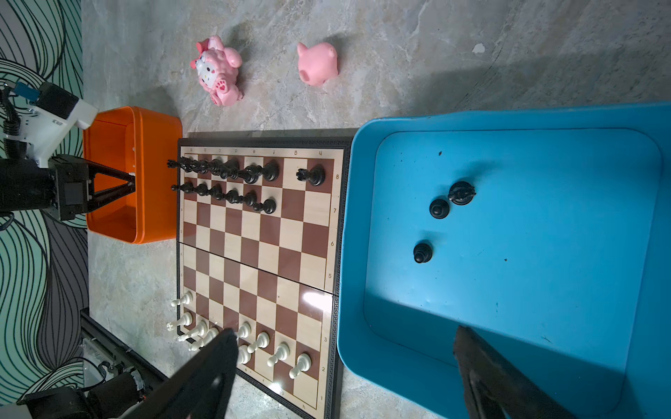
the pink pig at pixel (217,63) offset from fingertips = 14.2 centimeters left / 10.3 centimeters up / 25.1 centimeters forward
fingertip plane to the blue tray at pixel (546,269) = 6.9 centimeters
gripper tip distance to the board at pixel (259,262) = 21.1 centimeters
lateral correction for the blue tray = 14.6 centimeters right
